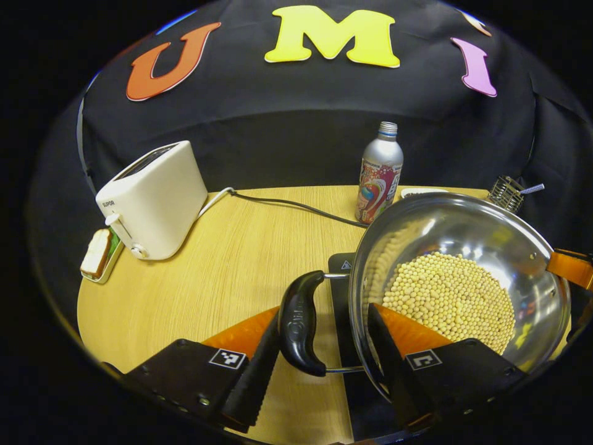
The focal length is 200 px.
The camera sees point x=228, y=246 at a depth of 307mm.
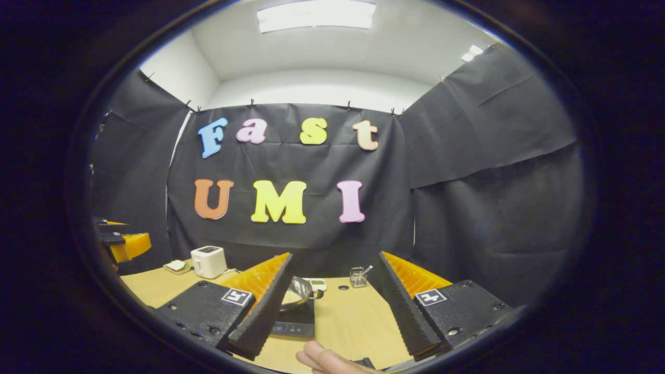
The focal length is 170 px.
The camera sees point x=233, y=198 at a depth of 991mm.
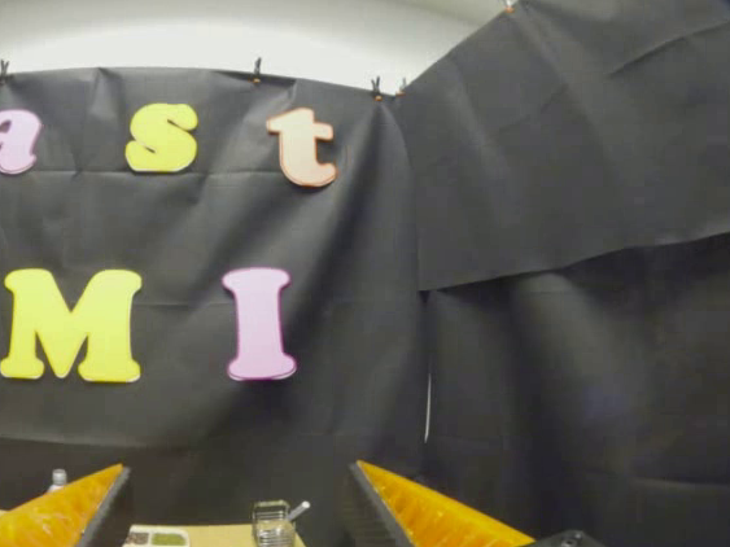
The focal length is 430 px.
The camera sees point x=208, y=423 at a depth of 876mm.
